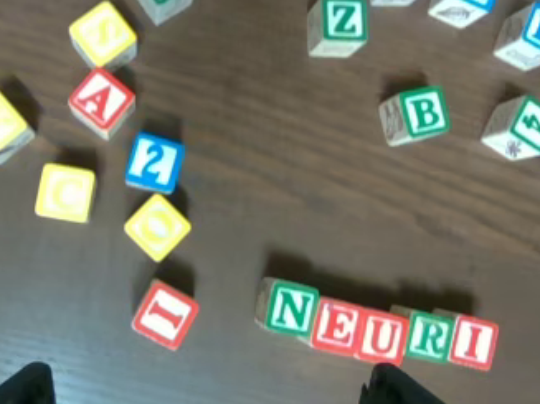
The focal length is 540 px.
Is the breadth of the yellow-faced block at x=156, y=228 smaller than 1.6 cm?
(a) No (b) Yes
(a)
Planning a pinch grasp: is the red-framed cube at x=165, y=312 narrower than the 7.6 cm finger gap?
(a) No (b) Yes
(b)
Need depth of the yellowish block at x=104, y=38 from the camera.
(a) 234.4 cm (b) 120.5 cm (c) 31.9 cm (d) 62.0 cm
(c)
i need the depth for the red-framed cube at x=165, y=312
(a) 122.7 cm (b) 15.9 cm (c) 62.1 cm (d) 31.4 cm
(d)
